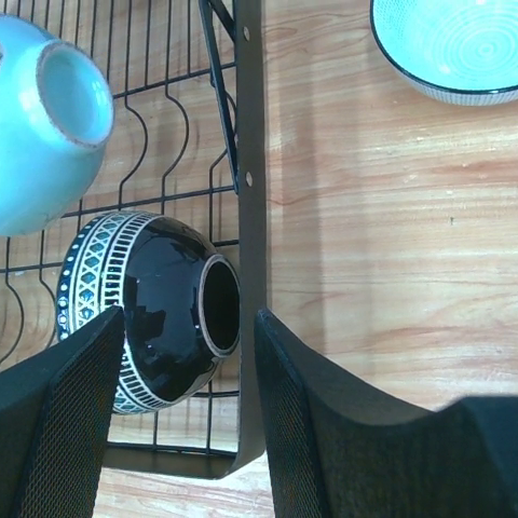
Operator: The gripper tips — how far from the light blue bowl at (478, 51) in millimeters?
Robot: The light blue bowl at (478, 51) sits 241 mm from the gripper's fingertips.
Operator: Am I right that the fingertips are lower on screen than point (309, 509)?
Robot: No.
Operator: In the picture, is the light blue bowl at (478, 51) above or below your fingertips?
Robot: In the picture, the light blue bowl at (478, 51) is above the fingertips.
